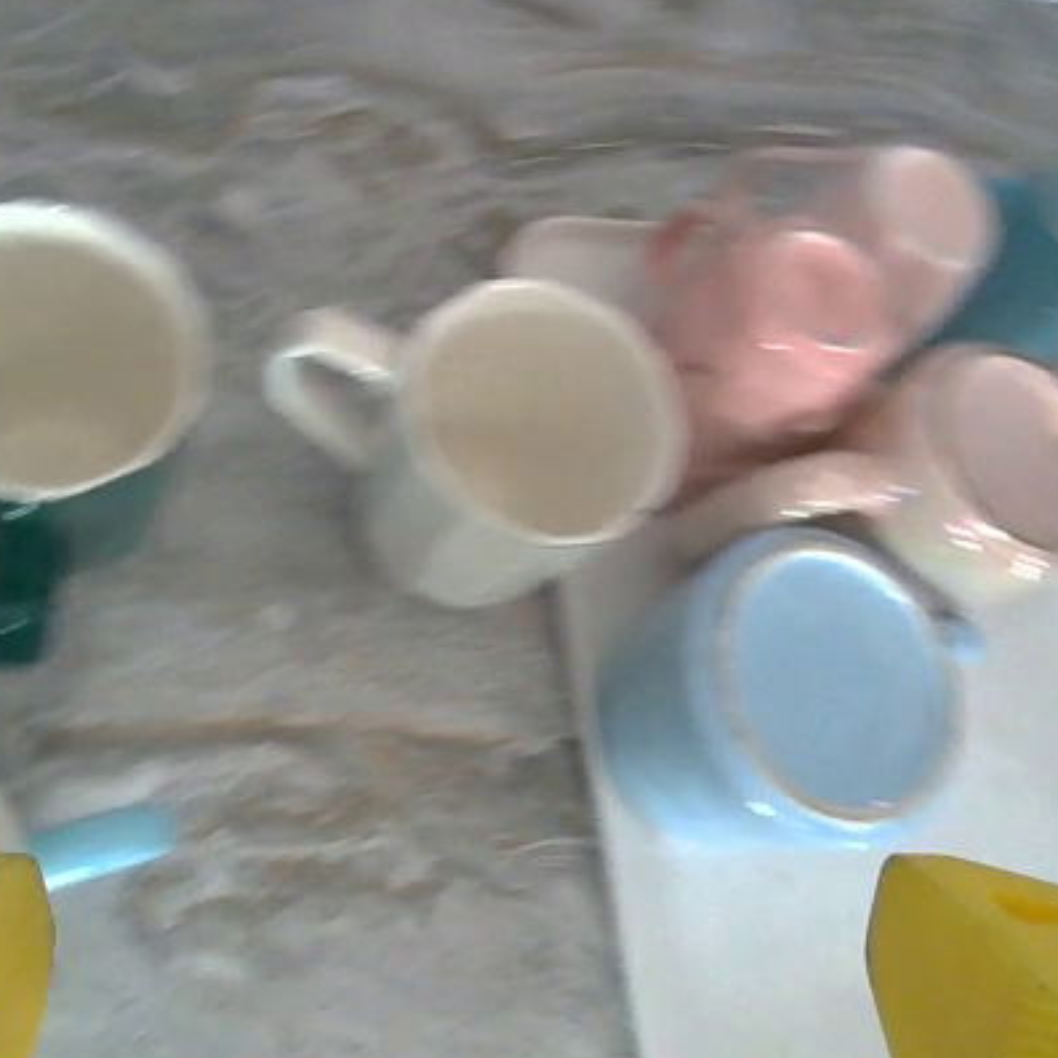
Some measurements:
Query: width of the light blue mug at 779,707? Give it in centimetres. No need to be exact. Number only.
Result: 12
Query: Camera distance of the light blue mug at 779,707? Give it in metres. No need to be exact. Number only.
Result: 0.32
